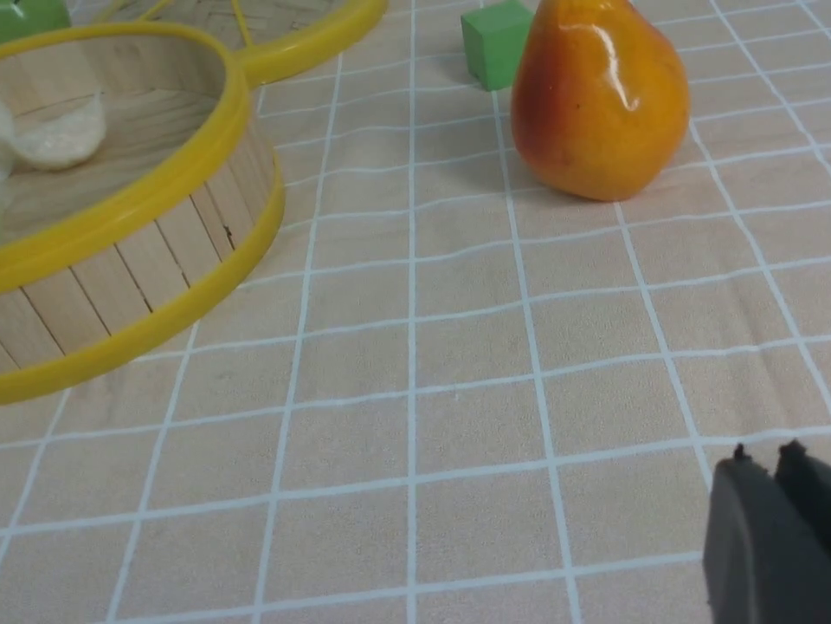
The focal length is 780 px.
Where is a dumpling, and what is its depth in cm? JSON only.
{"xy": [55, 146], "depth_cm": 39.8}
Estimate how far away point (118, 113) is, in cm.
43.7
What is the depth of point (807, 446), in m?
0.259
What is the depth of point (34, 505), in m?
0.290
